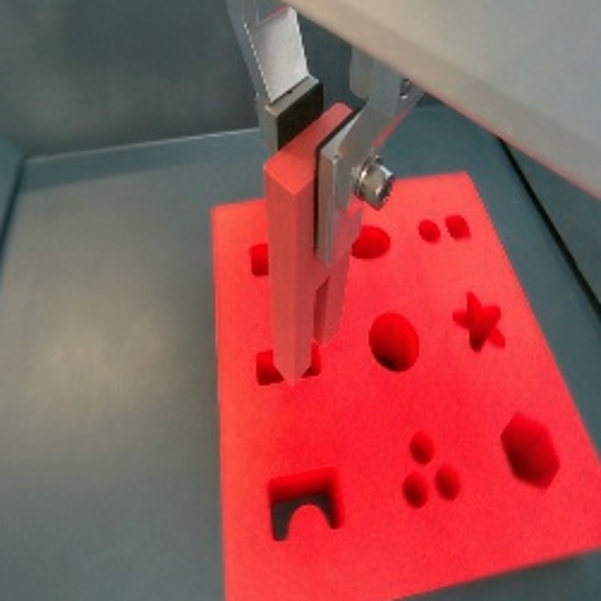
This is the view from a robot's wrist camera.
(1) How much distance separates the camera from the point at 211,178?
Solution: About 0.393 meters.
(2) Which is nearest the camera out of the point at 314,257 and the point at 27,448?
Solution: The point at 314,257.
(3) Which is nearer to the camera, would you say: the point at 247,413 or the point at 264,111?
Solution: The point at 264,111.
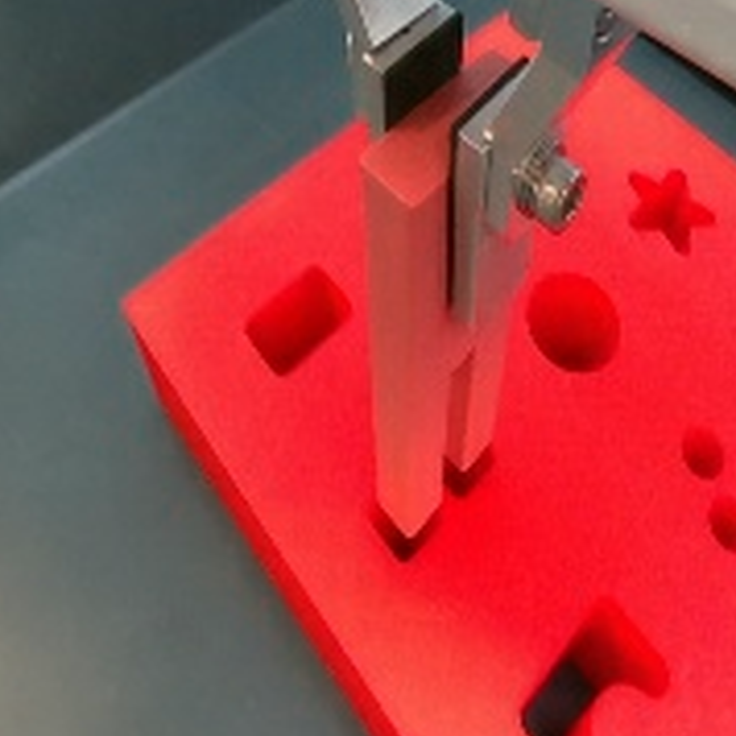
(4) How much distance separates the camera from the point at 332,543?
Solution: About 0.199 meters.
(5) Which is nearest the camera out of the point at 221,254 and the point at 659,403?
Solution: The point at 659,403.
